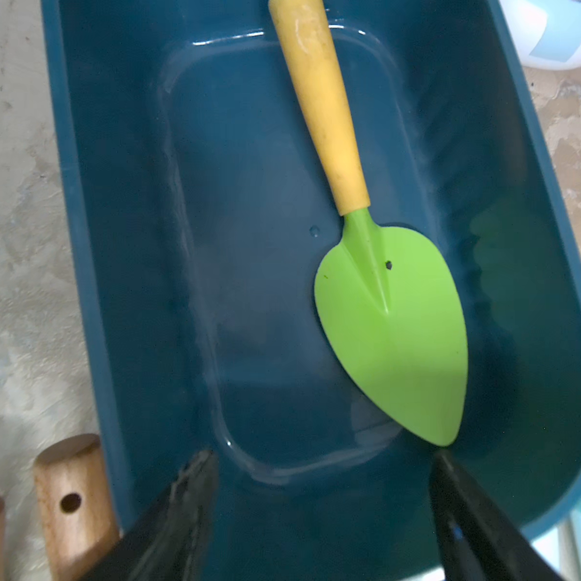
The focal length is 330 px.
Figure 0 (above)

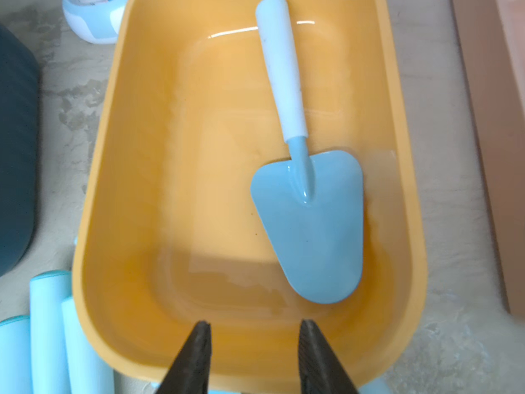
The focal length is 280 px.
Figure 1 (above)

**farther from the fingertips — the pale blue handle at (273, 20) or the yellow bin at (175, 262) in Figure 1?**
the pale blue handle

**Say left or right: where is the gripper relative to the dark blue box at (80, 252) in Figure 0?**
right

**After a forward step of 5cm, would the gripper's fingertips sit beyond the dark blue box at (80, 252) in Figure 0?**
yes

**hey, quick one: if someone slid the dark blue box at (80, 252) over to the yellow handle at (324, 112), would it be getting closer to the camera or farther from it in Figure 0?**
farther

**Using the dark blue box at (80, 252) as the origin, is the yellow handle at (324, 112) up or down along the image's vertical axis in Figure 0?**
up

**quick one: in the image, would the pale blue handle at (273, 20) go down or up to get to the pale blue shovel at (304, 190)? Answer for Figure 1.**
down

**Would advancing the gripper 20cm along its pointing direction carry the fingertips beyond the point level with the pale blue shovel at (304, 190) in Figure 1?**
yes

